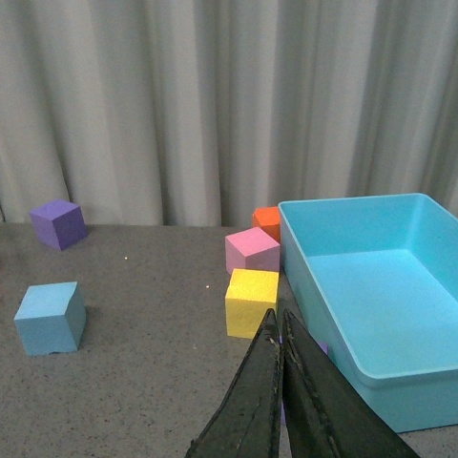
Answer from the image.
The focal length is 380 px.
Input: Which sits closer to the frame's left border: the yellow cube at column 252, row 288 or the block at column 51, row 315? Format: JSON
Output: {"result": "the block"}
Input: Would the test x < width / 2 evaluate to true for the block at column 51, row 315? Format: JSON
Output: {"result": "yes"}
